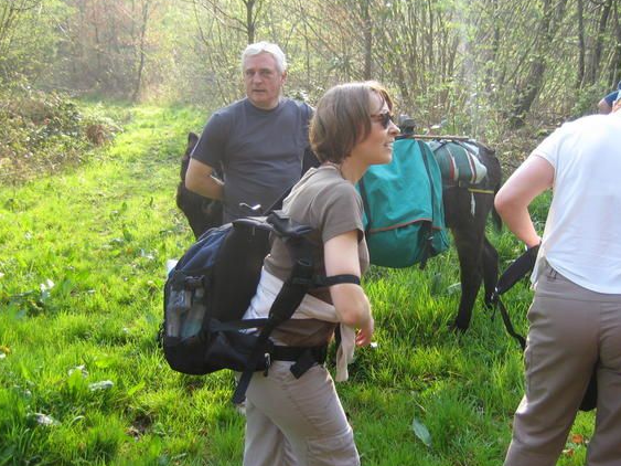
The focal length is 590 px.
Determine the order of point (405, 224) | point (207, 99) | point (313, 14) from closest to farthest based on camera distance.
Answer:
point (405, 224) < point (313, 14) < point (207, 99)

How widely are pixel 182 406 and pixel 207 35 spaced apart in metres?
10.0

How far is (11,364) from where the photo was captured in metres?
3.66

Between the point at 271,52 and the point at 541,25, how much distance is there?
549cm

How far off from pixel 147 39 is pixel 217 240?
25.8m

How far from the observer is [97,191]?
9953 mm

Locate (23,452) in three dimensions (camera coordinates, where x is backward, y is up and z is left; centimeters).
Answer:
(-292, -108, 141)

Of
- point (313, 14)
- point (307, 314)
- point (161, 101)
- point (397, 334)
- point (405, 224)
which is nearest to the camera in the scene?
point (307, 314)

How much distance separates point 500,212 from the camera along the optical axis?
7.58ft

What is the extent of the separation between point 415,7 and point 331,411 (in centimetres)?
636

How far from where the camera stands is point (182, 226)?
762 centimetres

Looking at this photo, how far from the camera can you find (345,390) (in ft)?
12.3

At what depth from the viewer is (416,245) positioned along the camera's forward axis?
3.43 meters

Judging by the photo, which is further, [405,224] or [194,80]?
[194,80]

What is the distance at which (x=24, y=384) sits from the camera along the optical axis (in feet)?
11.1

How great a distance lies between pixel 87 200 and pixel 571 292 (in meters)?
8.65

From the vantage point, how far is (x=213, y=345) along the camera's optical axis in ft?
6.83

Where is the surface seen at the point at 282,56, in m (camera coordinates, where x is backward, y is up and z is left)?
(-3.64, 1.08, 0.17)

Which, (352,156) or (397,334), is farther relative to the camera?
(397,334)

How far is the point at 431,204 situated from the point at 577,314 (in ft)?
5.16

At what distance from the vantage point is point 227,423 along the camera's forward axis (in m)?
3.43

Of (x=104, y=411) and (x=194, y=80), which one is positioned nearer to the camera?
(x=104, y=411)

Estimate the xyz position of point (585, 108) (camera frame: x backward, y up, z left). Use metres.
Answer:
(-7.46, 1.57, -3.46)
